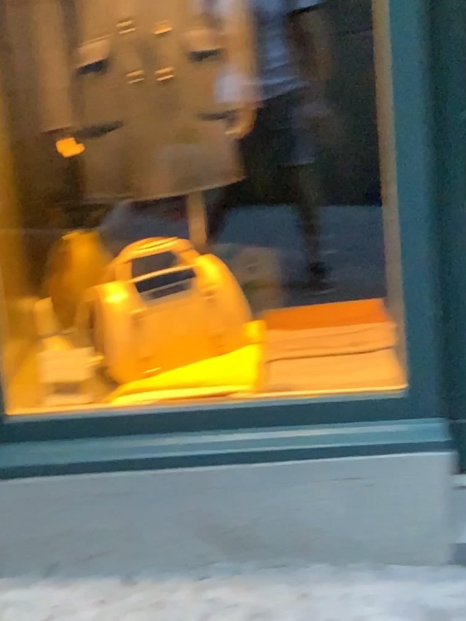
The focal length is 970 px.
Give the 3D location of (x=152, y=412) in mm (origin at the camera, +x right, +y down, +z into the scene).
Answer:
(-189, 235, 2289)

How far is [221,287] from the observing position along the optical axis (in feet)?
8.61

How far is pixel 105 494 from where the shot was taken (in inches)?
88.4

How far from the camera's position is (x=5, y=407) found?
97.2 inches

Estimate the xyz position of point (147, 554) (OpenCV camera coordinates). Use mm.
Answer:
(-197, 557, 2280)

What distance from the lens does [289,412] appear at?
2.29 meters

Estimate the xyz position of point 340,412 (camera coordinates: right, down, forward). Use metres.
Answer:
(0.25, 0.23, 2.31)

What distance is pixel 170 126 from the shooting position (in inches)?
99.9

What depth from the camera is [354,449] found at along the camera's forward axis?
7.29ft

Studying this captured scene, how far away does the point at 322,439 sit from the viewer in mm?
2241

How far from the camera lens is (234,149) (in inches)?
99.1

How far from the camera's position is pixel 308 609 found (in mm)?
2105
